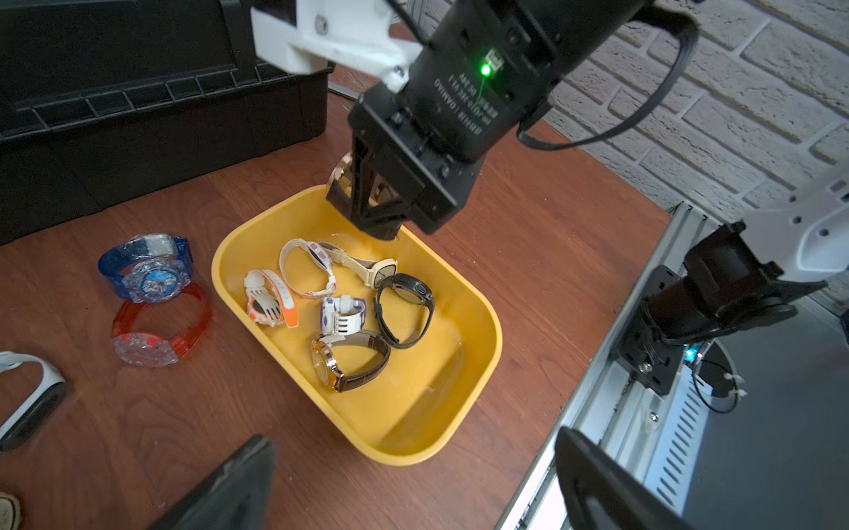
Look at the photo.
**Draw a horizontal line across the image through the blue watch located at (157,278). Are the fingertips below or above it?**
below

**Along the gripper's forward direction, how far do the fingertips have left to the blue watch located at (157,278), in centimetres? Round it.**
16

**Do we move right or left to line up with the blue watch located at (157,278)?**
left

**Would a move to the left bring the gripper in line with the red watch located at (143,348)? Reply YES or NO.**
YES

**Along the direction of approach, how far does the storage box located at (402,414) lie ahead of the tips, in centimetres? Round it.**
13

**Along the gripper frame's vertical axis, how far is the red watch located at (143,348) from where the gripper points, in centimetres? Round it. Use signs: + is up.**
-7

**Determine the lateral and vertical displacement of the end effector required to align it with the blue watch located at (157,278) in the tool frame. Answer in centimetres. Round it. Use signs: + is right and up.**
(-22, -3)

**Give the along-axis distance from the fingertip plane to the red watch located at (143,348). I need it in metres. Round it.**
0.12

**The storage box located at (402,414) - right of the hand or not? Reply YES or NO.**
NO

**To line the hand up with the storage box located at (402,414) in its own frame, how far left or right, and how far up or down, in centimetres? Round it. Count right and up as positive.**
(-2, -15)

